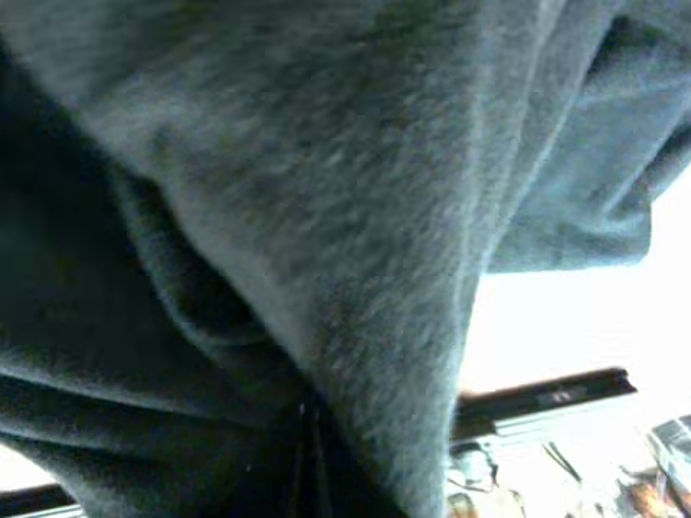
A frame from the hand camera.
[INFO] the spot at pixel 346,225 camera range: 112mm.
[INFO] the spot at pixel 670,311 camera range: 306mm.
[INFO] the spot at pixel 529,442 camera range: 377mm.
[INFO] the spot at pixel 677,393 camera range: 407mm.
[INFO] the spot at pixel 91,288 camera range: 149mm.
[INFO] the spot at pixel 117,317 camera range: 153mm.
